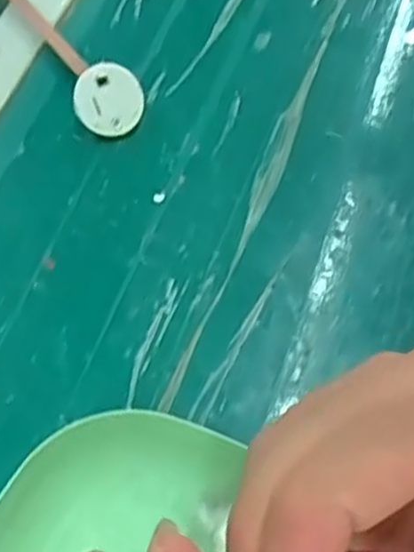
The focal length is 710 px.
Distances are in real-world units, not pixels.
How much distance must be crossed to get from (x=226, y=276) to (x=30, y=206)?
11.8 cm

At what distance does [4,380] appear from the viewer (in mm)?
341

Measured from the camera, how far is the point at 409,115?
1.445 feet

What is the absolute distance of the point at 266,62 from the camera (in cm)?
46.4

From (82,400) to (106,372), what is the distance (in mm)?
18

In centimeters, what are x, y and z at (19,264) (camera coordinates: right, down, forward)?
(-9.9, -0.5, 38.2)

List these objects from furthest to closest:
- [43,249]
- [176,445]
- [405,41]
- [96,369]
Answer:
[405,41]
[43,249]
[96,369]
[176,445]

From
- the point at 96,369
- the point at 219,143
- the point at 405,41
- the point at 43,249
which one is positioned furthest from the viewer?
the point at 405,41

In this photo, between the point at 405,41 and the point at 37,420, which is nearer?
the point at 37,420

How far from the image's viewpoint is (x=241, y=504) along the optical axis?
0.140 metres

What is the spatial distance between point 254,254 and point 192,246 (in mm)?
34

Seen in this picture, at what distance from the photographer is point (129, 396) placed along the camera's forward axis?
1.105ft

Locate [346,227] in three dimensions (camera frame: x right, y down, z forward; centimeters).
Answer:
(7.7, -2.6, 39.1)

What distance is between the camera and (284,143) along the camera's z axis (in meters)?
0.420

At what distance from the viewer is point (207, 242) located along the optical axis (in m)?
0.385

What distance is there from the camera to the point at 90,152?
41.9 centimetres

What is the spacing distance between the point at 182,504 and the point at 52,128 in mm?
239

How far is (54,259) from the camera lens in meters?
0.381

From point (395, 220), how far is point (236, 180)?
92 mm

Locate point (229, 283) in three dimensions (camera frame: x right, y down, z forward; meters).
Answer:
(0.012, 0.004, 0.371)

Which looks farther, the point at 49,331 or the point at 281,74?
the point at 281,74

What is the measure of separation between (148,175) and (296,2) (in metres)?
0.189

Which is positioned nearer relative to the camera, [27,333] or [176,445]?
[176,445]
